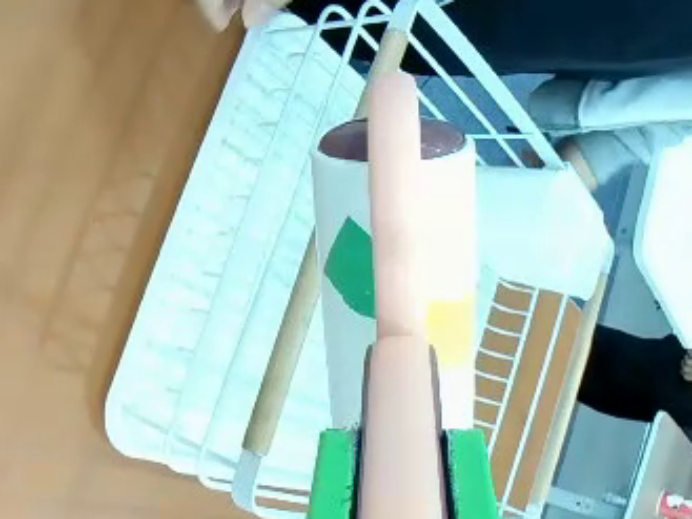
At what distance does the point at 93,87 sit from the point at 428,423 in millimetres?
346

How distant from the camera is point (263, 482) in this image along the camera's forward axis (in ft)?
1.83

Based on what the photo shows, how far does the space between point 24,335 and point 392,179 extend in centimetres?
32.0

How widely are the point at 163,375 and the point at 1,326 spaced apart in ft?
0.39

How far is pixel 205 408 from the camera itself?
0.50m

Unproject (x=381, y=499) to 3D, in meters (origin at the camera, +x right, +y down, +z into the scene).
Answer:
(0.005, 0.038, 0.118)

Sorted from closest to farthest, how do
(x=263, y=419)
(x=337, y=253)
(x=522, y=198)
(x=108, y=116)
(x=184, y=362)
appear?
(x=337, y=253) → (x=263, y=419) → (x=108, y=116) → (x=184, y=362) → (x=522, y=198)

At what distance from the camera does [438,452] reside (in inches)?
5.12

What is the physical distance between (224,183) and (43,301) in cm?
14.6

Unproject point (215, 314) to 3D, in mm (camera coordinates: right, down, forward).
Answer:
(-87, 36, 503)

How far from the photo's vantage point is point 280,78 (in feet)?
1.72

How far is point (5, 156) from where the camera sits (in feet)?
1.24

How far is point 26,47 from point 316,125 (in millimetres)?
233

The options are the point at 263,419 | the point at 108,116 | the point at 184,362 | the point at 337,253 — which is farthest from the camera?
the point at 184,362

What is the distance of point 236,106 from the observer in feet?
1.63

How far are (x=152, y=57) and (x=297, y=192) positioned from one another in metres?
0.15

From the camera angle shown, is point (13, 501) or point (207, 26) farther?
point (207, 26)

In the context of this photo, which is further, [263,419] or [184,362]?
[184,362]

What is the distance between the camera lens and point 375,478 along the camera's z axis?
122 millimetres

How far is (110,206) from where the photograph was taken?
1.434 ft

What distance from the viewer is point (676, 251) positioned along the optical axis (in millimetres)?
1362

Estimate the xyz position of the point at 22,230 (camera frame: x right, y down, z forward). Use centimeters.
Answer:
(-17.7, -1.6, 39.2)
